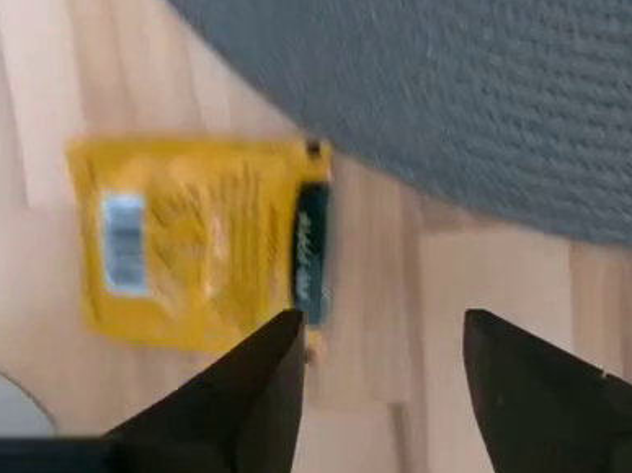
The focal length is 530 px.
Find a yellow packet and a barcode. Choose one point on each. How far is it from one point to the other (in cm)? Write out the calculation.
Yellow packet: pixel (201, 206), depth ≈ 14.7 cm
Barcode: pixel (123, 206), depth ≈ 14.9 cm
Offset across the image ≈ 2.3 cm
Depth offset = 14.9 − 14.7 = 0.2 cm
Total distance = √(offset across the image² + depth offset²) = √(2.3² + 0.2²) = 2.3 cm
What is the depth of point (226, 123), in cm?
15.2
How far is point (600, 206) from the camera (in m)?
0.14
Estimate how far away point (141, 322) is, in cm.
15.8
